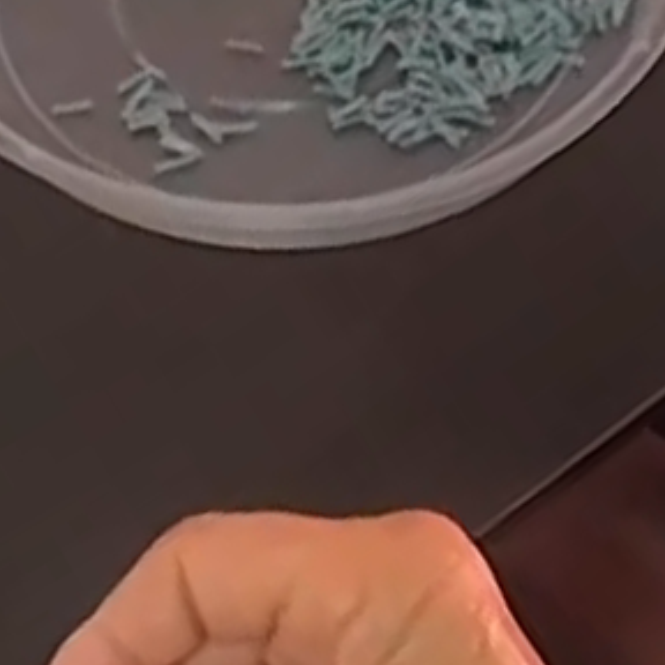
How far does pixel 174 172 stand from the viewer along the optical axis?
430mm

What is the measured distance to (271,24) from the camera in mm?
460

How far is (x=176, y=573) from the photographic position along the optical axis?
0.27 metres

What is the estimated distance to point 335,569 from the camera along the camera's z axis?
0.26 metres

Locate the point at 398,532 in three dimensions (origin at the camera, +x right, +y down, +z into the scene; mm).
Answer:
(12, 35, 267)

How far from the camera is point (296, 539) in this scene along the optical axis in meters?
0.27

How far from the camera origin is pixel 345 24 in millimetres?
459

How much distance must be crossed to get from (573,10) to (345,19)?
0.07 meters

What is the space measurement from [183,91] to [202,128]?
0.051ft

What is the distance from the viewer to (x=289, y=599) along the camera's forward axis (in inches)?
10.39

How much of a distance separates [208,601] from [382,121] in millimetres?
206

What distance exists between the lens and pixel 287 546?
0.875 feet

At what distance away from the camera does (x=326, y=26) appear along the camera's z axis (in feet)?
1.50

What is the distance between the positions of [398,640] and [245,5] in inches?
10.25

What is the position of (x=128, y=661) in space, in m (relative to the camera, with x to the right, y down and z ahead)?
(-0.037, 0.059, 0.273)

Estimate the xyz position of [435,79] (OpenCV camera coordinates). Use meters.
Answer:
(0.030, -0.074, 0.446)
